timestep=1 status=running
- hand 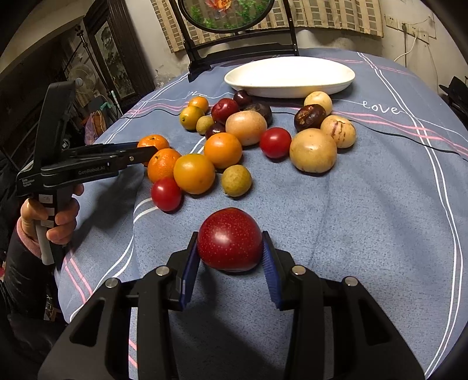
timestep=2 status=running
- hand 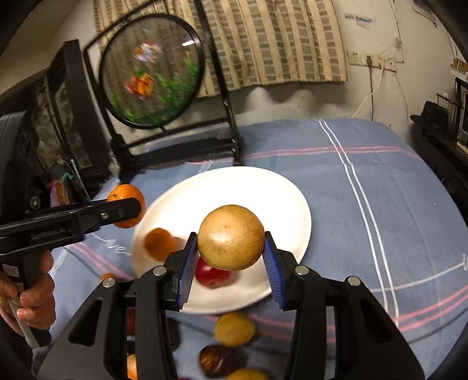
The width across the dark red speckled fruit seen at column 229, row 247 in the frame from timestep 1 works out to 4 cm.
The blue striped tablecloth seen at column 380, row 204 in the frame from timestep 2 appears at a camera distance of 20 cm.
